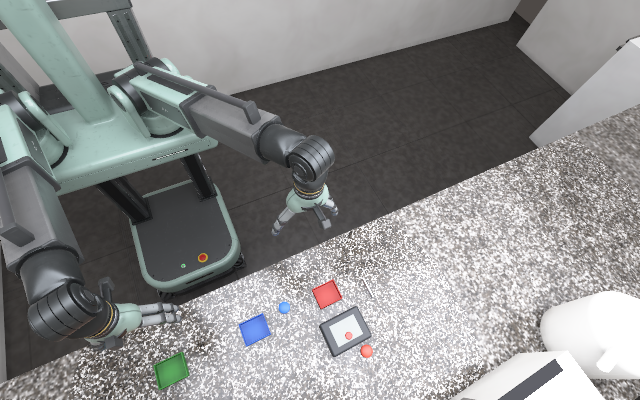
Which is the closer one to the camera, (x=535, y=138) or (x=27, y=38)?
(x=27, y=38)

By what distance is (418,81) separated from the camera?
271.8 cm

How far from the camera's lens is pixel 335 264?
95.5 centimetres

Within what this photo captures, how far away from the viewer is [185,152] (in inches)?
38.61

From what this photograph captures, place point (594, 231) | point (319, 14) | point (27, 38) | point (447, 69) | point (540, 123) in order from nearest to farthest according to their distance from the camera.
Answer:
point (27, 38) < point (594, 231) < point (319, 14) < point (540, 123) < point (447, 69)

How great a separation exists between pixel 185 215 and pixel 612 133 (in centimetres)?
203.7

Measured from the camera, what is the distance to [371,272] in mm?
953

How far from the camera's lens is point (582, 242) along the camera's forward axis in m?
1.066

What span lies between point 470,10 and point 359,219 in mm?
2371

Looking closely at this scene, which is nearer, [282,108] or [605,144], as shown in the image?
[605,144]

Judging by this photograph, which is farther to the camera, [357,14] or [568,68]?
[568,68]

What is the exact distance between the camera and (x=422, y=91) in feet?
8.736

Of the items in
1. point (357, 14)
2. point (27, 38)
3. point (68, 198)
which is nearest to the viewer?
point (27, 38)

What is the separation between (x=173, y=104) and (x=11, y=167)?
1.015 ft

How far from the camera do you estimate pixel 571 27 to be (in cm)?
262.1

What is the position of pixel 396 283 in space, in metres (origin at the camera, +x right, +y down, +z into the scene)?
(0.232, 0.254, 0.944)

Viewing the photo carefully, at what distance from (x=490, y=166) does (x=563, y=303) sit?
1.588 m

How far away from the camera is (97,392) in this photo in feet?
2.477

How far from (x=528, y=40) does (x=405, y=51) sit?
47.29 inches

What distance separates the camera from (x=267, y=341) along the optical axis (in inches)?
33.04

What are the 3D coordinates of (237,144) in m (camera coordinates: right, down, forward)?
(-0.160, -0.108, 0.603)

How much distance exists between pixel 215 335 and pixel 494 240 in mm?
918

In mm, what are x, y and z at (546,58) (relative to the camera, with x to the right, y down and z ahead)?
(2098, -1311, 2879)
